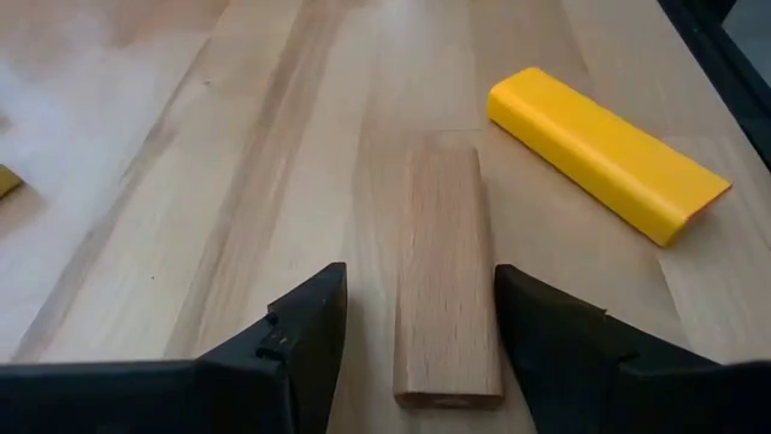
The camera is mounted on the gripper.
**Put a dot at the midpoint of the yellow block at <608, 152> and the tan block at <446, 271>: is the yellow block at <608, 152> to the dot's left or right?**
Right.

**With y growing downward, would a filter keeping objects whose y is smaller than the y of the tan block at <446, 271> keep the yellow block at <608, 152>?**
Yes.

